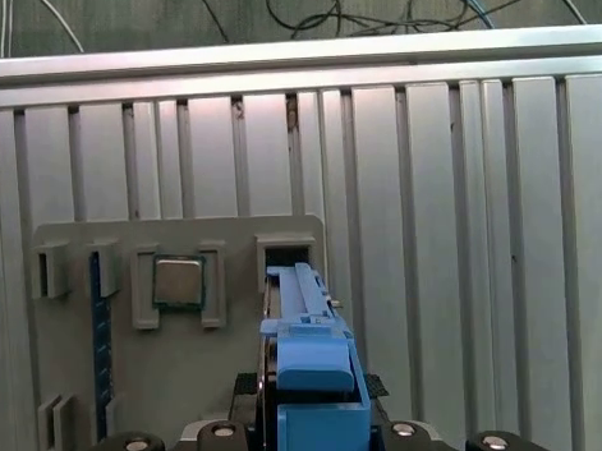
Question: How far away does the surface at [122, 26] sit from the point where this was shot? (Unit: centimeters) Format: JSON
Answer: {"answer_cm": 116.4}

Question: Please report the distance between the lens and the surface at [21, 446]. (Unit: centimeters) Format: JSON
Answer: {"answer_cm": 36.9}

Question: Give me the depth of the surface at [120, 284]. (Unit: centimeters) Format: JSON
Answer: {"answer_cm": 35.6}

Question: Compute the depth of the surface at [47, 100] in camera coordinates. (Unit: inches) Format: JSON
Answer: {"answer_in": 14.0}

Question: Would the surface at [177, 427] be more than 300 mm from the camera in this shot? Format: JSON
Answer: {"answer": true}

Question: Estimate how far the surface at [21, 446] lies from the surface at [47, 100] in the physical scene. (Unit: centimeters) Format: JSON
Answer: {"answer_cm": 25.7}

